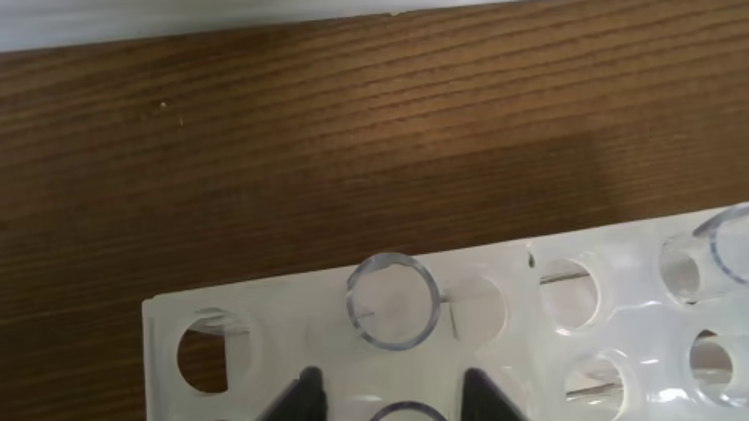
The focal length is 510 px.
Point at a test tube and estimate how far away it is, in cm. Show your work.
Location: (745, 251)
Edges: (726, 209), (740, 289)
Size in pixels = √((740 − 726)² + (289 − 209)²) = 81 px
Real size ≈ 2.2 cm
Depth = focal length × real size / size in pixels = 510 × 2.2 / 81 = 13.9 cm
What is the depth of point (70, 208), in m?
0.213
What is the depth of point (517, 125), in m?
0.243
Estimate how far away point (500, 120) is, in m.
0.242
